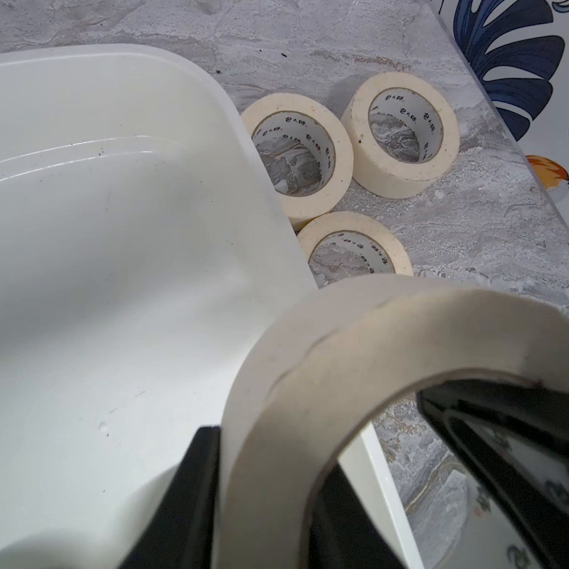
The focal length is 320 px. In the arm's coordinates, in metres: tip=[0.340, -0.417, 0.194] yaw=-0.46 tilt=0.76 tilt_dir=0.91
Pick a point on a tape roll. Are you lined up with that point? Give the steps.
Tape roll: pixel (395, 99)
Going straight down, the gripper lands at: (260, 447)
Offset right in the picture ≈ 0.172 m
Offset up in the picture ≈ 0.270 m
Picture right, in the arm's axes = (cos(yaw), sin(yaw)) = (cos(-0.46), sin(-0.46)) = (0.896, -0.444)
Picture up, in the arm's axes = (-sin(yaw), cos(yaw)) = (0.444, 0.896)
Move = offset right × picture right + offset up × picture up = 0.172 × (0.896, -0.444) + 0.270 × (0.444, 0.896) = (0.274, 0.166) m
Goal = tip + move = (0.340, -0.417) + (0.274, 0.166) = (0.614, -0.251) m
Length of the move = √(0.274² + 0.166²) = 0.320 m
Lined up (within 0.02 m)? 0.320 ≥ 0.02, so no
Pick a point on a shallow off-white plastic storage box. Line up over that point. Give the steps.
Shallow off-white plastic storage box: pixel (59, 265)
Going straight down, the gripper lands at: (260, 447)
Offset right in the picture ≈ -0.135 m
Offset up in the picture ≈ 0.096 m
Picture right, in the arm's axes = (cos(yaw), sin(yaw)) = (cos(-0.46), sin(-0.46)) = (0.896, -0.444)
Picture up, in the arm's axes = (-sin(yaw), cos(yaw)) = (0.444, 0.896)
Move = offset right × picture right + offset up × picture up = -0.135 × (0.896, -0.444) + 0.096 × (0.444, 0.896) = (-0.078, 0.146) m
Goal = tip + move = (0.340, -0.417) + (-0.078, 0.146) = (0.262, -0.271) m
Length of the move = √((-0.078)² + 0.146²) = 0.166 m
Lined up to begin with (within 0.02 m)? 0.166 ≥ 0.02, so no
